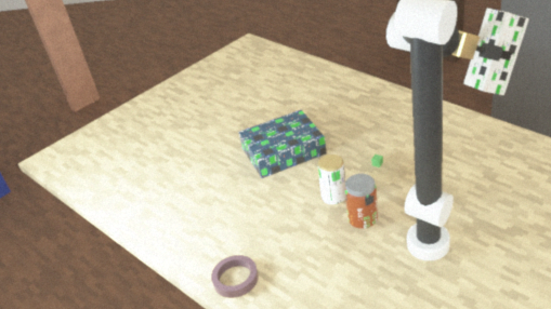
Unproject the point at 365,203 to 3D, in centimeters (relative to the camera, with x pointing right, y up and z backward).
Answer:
(21.3, -11.7, -139.1)

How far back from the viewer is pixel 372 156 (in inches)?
65.35

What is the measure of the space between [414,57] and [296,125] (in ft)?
2.353

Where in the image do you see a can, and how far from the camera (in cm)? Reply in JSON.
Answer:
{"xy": [331, 178], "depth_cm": 147.1}

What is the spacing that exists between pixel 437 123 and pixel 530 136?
65.9 centimetres

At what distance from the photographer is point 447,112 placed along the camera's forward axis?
1767 millimetres

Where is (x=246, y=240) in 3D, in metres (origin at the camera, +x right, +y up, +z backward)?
(-0.070, -0.211, -1.483)

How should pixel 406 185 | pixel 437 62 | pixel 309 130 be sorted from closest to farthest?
pixel 437 62 → pixel 406 185 → pixel 309 130

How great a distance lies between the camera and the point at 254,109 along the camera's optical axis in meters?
1.928

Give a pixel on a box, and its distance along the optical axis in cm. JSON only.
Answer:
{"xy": [500, 35], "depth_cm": 128.7}

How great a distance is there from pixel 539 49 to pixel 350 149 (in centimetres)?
118.9

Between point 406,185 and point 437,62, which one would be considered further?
point 406,185

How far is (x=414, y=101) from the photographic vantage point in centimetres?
109.6

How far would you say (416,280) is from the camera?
4.281ft

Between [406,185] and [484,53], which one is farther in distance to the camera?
[406,185]

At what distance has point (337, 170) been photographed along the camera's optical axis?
1.457 metres

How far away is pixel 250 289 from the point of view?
1.356m

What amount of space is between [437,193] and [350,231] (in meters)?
0.287

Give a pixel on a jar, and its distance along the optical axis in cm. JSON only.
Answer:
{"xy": [362, 201], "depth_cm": 138.6}

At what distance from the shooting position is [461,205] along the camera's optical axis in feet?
4.782
